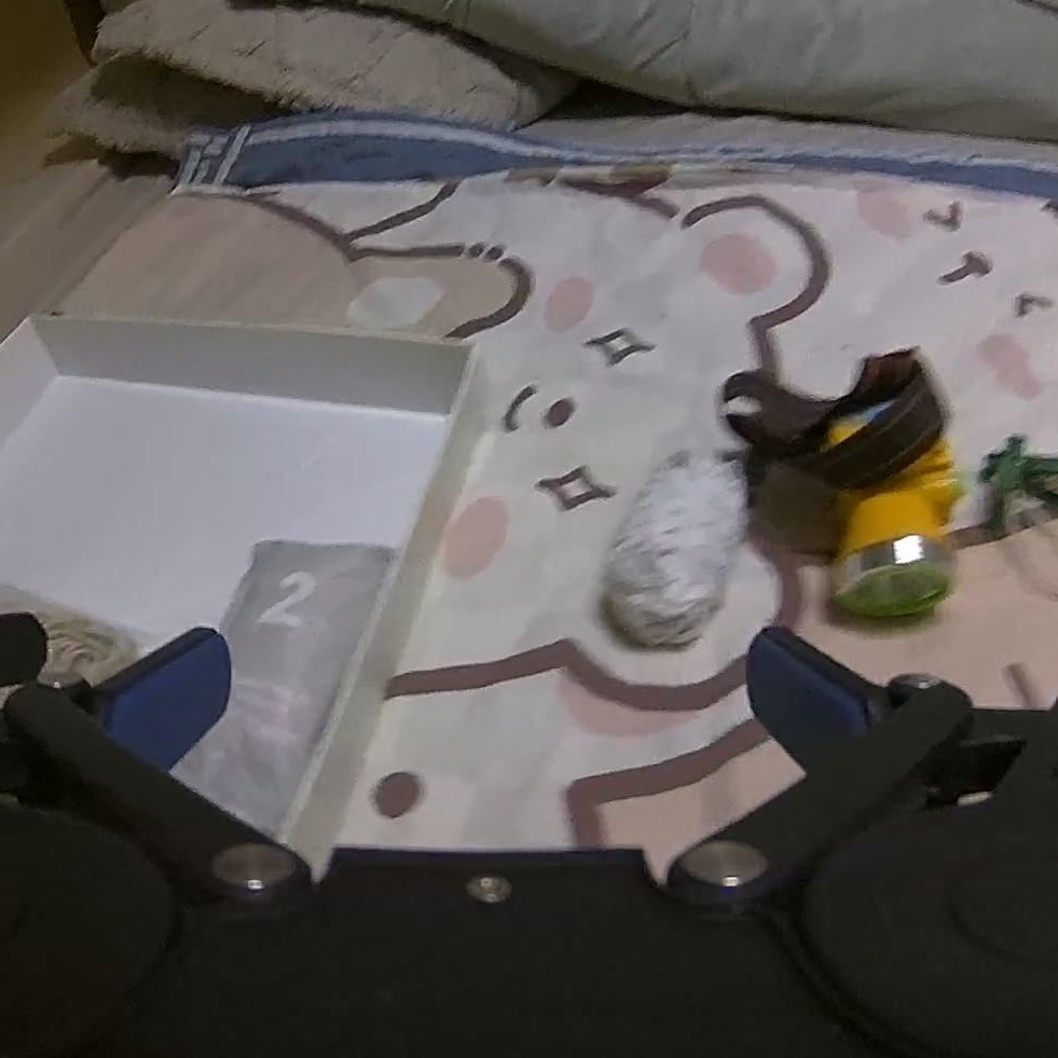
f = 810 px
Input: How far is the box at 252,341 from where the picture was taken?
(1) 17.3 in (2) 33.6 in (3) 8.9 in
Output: 1
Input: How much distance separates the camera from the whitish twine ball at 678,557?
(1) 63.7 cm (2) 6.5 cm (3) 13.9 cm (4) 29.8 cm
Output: 4
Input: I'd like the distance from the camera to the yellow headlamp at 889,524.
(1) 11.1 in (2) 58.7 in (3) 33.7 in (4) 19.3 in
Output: 1
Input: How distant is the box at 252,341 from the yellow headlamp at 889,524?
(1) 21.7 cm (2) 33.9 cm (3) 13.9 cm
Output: 2
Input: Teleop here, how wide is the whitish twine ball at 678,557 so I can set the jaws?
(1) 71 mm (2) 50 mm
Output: 2
